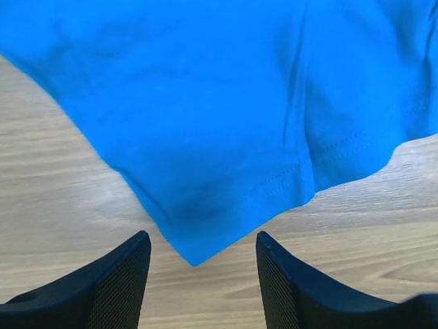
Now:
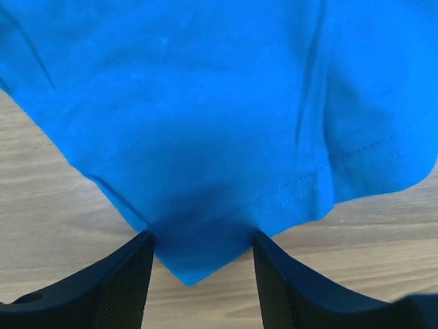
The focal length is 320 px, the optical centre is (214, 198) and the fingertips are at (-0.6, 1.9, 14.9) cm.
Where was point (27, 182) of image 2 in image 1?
[61, 174]
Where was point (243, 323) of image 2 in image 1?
[240, 304]
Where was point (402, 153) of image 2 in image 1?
[364, 147]
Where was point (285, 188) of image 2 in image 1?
[275, 179]
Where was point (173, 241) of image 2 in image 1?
[182, 226]
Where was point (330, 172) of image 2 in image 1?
[311, 164]
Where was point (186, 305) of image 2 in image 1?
[190, 287]
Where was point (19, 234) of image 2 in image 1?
[49, 220]
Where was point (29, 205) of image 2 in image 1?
[61, 194]
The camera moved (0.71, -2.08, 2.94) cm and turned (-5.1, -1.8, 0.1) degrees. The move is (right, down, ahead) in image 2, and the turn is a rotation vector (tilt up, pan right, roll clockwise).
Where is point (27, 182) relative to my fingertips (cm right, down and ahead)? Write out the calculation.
Same point in image 1: (61, 174)
Lens distortion: small
Corrected for the turn = (61, 174) rotated by (5.1, 1.8, -0.1) degrees = (72, 146)
Shift in x = 72 - 27 = 45 px
Pixels from centre = 72 - 214 = -142 px
Depth = (focal length · move right - pixels from centre · move ahead) / shift = (320 · 0.71 - (-142) · 2.94) / 45 = (227.2 - (-417.48)) / 45 = 644.68 / 45 = 14.3 cm
Right of the camera = (x - centre x) · depth / focal length = (27 - 214) · 14.3 / 320 = -8.4 cm
Down from the camera = (y - centre y) · depth / focal length = (182 - 198) · 14.3 / 320 = -0.7 cm
Offset = (right, down, depth) - fingertips = (-8.4, -0.7, 14.3) - (-0.6, 1.9, 14.9) = (-7.8, -2.6, -0.6) cm
Would closing now pinch that exact spot? no
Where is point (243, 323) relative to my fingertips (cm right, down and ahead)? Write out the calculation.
Same point in image 1: (240, 304)
Lens distortion: small
Corrected for the turn = (240, 304) rotated by (5.1, 1.8, -0.1) degrees = (250, 273)
Shift in y = 273 - 323 = -50 px
Pixels from centre = 273 - 198 = 75 px
Depth = (focal length · move down - pixels from centre · move ahead) / shift = (320 · (-2.08) - 75 · 2.94) / (-50) = (-665.6 - 220.5) / (-50) = -886.1 / (-50) = 17.7 cm
Right of the camera = (x - centre x) · depth / focal length = (243 - 214) · 17.7 / 320 = 1.6 cm
Down from the camera = (y - centre y) · depth / focal length = (323 - 198) · 17.7 / 320 = 6.9 cm
Offset = (right, down, depth) - fingertips = (1.6, 6.9, 17.7) - (-0.6, 1.9, 14.9) = (2.2, 5.0, 2.8) cm
Would closing now pinch that exact spot? no
